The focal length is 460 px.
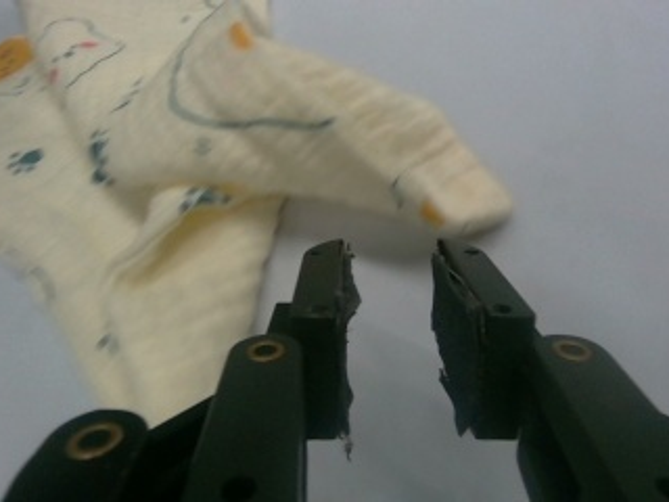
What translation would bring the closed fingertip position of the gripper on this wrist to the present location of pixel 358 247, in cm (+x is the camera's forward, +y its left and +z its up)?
(4.8, 0.5, 0.8)

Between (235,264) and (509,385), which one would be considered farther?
(235,264)

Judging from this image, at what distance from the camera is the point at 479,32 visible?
0.684ft

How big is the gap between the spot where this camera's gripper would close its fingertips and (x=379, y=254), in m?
0.04

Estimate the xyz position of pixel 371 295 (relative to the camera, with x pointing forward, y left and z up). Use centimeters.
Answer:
(15.0, -1.2, -1.5)

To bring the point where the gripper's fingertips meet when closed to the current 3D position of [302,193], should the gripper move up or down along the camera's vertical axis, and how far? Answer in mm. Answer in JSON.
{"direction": "up", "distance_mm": 26}

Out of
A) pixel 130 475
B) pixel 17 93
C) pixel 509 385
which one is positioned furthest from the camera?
pixel 17 93

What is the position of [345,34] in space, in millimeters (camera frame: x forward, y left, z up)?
(226, -6, 108)

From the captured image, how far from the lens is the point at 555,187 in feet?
0.52

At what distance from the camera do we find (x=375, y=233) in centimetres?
16.2

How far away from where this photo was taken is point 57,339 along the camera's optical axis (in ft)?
0.54

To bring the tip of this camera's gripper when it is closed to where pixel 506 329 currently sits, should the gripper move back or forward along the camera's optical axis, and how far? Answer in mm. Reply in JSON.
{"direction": "back", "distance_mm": 41}

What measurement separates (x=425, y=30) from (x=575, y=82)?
0.07m

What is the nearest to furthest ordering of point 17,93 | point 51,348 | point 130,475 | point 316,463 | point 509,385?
point 130,475 < point 509,385 < point 316,463 < point 51,348 < point 17,93

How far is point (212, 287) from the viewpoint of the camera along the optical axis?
0.15m

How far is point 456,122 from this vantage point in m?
0.18

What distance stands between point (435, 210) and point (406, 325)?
0.04m

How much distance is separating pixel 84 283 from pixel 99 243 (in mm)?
18

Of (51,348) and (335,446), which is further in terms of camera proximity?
(51,348)

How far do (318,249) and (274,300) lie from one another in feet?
0.20

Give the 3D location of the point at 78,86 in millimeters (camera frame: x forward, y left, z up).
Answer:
(234, 129, 83)

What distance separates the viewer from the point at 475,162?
16.1cm

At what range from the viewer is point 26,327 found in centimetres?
16.9

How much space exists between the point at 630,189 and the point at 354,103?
0.325 feet

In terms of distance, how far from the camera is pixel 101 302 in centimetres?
16.3

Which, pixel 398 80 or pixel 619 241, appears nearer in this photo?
pixel 619 241
